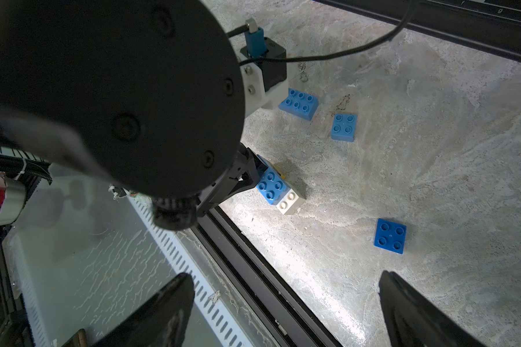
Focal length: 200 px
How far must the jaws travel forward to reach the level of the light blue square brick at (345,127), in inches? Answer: About 8.2 in, forward only.
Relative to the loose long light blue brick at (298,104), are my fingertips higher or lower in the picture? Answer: In the picture, the fingertips appear lower than the loose long light blue brick at (298,104).
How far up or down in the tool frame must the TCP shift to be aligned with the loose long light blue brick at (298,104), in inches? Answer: Move 1.6 in up.
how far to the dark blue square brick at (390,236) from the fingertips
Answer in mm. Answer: 191 mm in a straight line.
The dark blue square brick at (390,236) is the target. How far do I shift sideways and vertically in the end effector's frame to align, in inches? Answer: Move 5.0 in right and 3.2 in down.
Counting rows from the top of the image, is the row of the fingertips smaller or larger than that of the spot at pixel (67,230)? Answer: The row number is larger for the fingertips.
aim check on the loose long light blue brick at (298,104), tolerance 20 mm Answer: No
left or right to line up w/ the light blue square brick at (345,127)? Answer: Pretty sure it's right.
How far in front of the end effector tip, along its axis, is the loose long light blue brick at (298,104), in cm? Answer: 25.1 cm or so.
